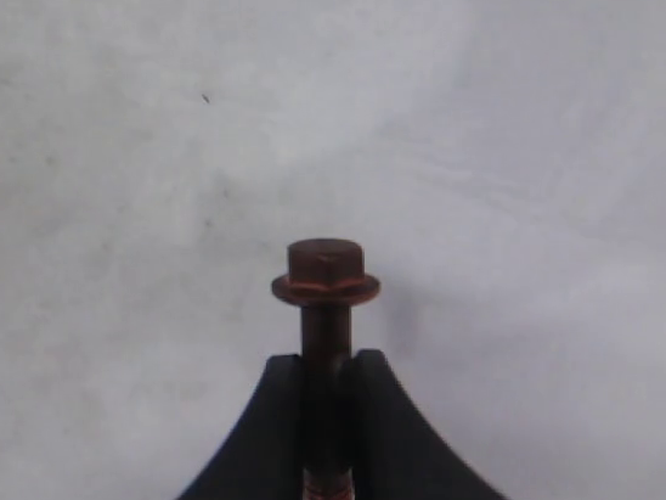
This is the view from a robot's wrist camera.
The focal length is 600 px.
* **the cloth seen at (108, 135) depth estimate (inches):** 7
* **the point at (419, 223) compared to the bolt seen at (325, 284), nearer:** bolt seen at (325, 284)
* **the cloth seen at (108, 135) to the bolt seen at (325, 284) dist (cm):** 10
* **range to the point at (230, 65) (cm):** 17
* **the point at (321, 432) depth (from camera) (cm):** 11
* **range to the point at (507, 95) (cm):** 18
